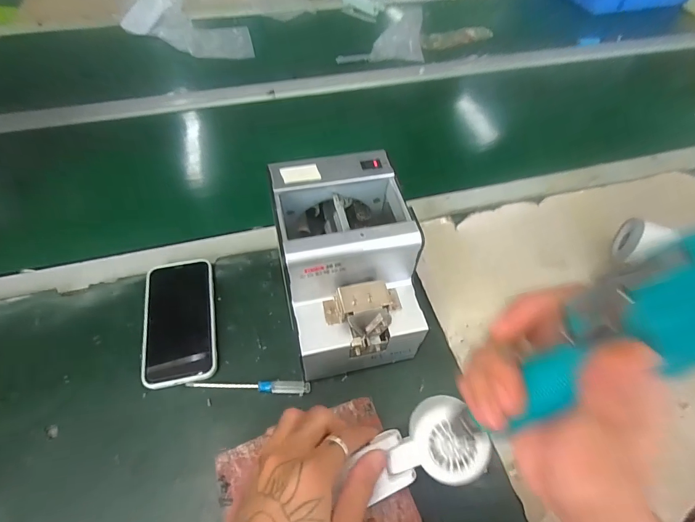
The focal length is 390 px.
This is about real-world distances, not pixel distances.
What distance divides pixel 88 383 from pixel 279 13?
2.879 feet

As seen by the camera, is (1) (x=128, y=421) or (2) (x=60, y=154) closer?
(1) (x=128, y=421)

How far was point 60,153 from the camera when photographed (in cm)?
71.7

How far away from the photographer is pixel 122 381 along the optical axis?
0.398 meters

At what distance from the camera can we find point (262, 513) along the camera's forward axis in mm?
250

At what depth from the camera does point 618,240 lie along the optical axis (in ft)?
1.686

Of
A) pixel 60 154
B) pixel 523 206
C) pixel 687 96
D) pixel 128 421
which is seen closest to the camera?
pixel 128 421

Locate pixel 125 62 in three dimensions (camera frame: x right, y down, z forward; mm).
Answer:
(-471, -421, 829)

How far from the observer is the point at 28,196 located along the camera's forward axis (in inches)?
25.10

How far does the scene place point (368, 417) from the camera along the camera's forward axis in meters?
0.356

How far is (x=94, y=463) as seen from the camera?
360 millimetres

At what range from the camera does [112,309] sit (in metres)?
0.437

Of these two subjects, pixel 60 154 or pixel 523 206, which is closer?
pixel 523 206

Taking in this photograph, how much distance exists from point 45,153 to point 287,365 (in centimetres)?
61.7

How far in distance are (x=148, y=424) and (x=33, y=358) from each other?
0.149 m

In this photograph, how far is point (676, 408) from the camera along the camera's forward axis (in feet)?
1.345

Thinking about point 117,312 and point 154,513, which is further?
point 117,312

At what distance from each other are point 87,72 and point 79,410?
2.516 ft

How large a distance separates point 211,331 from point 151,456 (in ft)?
0.420

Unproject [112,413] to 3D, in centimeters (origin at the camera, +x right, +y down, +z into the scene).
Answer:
(-23.0, 14.9, 38.2)

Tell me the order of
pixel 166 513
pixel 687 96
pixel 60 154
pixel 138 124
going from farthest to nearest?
pixel 687 96 > pixel 138 124 > pixel 60 154 > pixel 166 513

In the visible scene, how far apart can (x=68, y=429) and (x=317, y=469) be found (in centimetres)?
27.3

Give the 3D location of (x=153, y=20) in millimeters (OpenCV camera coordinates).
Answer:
(-425, -527, 855)
